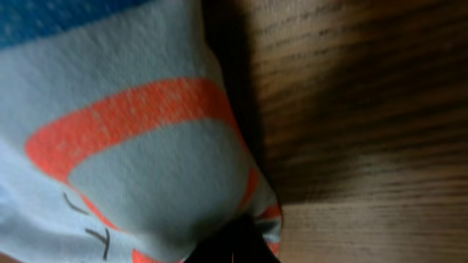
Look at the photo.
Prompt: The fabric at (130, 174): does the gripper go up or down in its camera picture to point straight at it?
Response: up

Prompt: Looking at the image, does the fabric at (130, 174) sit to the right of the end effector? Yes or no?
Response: no

